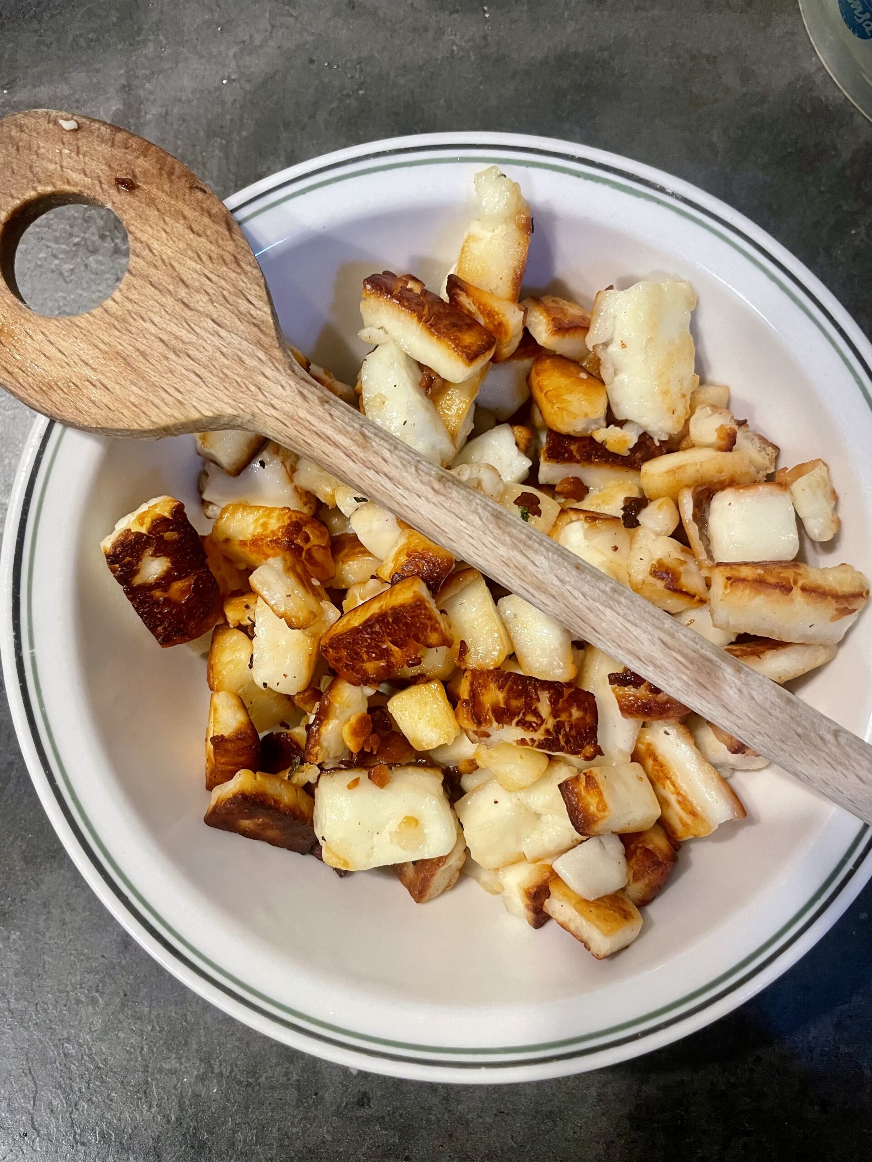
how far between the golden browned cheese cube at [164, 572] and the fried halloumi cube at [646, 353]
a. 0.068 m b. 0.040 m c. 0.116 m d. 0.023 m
c

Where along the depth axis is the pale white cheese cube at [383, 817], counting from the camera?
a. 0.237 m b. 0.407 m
a

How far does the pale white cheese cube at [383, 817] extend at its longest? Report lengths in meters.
0.030 m.

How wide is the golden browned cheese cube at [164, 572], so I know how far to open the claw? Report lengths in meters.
0.019 m.

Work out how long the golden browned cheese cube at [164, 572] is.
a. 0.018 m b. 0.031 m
b

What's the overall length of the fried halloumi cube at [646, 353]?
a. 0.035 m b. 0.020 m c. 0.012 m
a

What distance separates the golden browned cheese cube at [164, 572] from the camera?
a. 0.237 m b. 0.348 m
a

